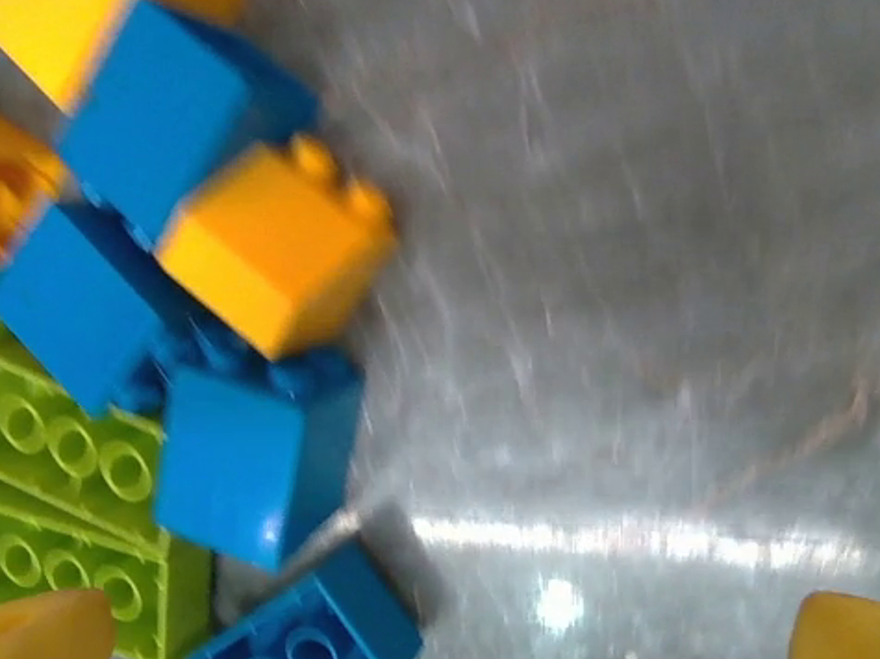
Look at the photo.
For someone standing in front of the camera and facing it, is the orange brick at pixel x=275, y=245 to their right or left?
[1] left
[2] right
2
Turned upside down by a half turn, would the image show the upside-down blue brick at pixel x=306, y=648 in its right half?
[1] yes
[2] no
1
